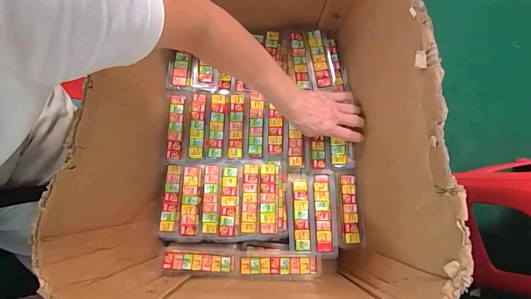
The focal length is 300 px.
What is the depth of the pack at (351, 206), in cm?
54.4
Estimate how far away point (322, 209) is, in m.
0.53
